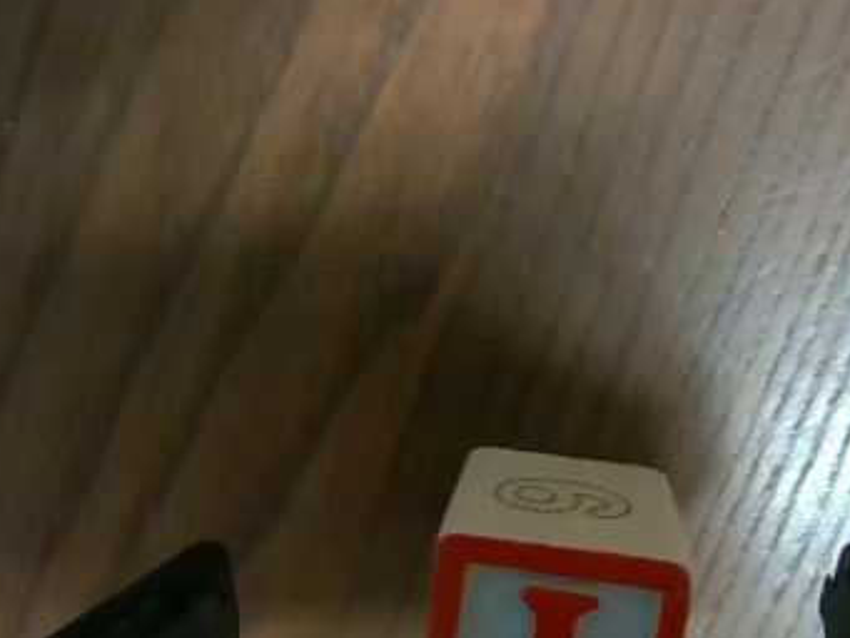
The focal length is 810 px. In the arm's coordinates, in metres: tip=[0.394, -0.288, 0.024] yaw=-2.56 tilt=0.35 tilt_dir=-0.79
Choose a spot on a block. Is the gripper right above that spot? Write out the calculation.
Block: pixel (559, 586)
Going straight down, the gripper lands at: (516, 591)
Offset right in the picture ≈ 0.005 m
Offset up in the picture ≈ 0.002 m
Picture right, in the arm's axes = (cos(yaw), sin(yaw)) = (cos(-2.56), sin(-2.56)) = (-0.836, -0.549)
Picture up, in the arm's axes = (-sin(yaw), cos(yaw)) = (0.549, -0.836)
Move = offset right · picture right + offset up · picture up = 0.005 · (-0.836, -0.549) + 0.002 · (0.549, -0.836) = (-0.003, -0.004) m
New position = tip + move = (0.394, -0.288) + (-0.003, -0.004) = (0.391, -0.292) m
Length of the move = √((-0.003)² + (-0.004)²) = 0.005 m
Lined up (within 0.02 m)? 0.005 < 0.02, so yes
